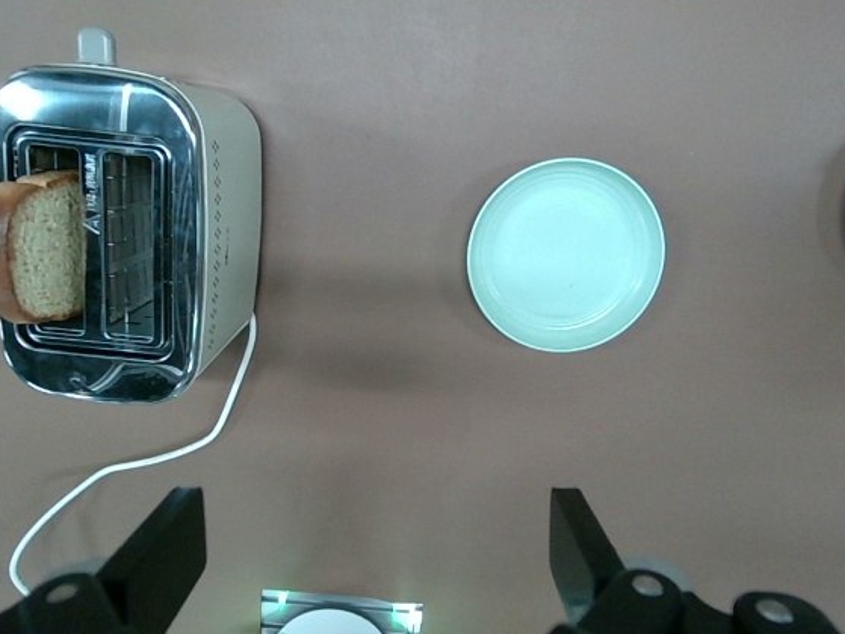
Seen from the wrist camera, should the robot steer its gripper left or right to approach the silver toaster?

left

A person stands in front of the camera, facing it. Which of their hands, right or left, is nearer to the silver toaster?

right

